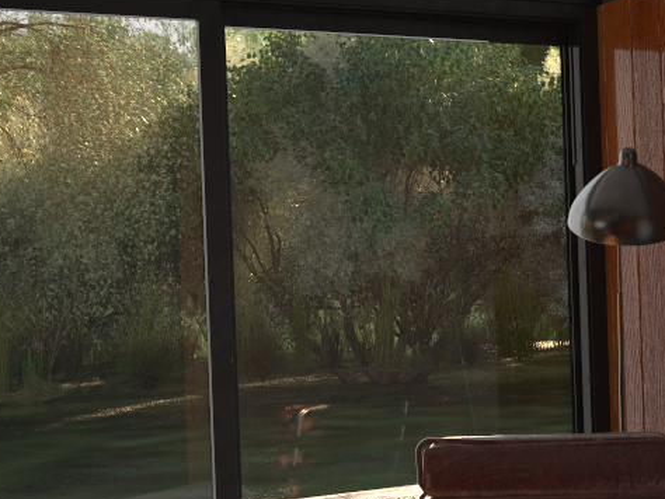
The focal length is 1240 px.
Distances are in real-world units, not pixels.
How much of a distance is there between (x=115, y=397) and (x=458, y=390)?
0.92 m

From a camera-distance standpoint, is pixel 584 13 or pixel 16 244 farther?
pixel 584 13

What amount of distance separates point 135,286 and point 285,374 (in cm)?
45

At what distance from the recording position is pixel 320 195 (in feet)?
10.3

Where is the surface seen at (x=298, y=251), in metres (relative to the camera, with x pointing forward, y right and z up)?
(3.10, -0.08, -0.01)

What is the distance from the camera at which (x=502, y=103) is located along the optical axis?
335cm

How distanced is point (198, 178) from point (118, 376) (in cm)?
50

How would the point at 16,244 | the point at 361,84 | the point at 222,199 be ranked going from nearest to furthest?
the point at 16,244 → the point at 222,199 → the point at 361,84

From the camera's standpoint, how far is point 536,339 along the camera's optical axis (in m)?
3.37

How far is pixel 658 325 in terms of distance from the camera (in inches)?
125

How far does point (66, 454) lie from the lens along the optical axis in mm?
2816

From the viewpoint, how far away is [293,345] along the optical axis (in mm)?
3089

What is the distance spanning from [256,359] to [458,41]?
1004 mm

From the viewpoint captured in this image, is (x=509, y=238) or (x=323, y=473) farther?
(x=509, y=238)

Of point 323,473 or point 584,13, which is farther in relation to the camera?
point 584,13

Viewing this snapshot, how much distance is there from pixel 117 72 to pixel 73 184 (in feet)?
0.92

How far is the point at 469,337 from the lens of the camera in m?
3.29

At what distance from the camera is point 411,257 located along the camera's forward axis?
323 cm

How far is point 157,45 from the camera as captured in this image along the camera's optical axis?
9.61 feet

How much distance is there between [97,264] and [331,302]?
609 mm

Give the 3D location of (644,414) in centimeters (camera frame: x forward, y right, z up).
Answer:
(325, 82, -44)

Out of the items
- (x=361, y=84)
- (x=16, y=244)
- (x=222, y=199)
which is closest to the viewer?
(x=16, y=244)

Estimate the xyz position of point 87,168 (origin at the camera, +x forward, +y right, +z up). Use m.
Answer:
(2.85, -0.55, 0.18)
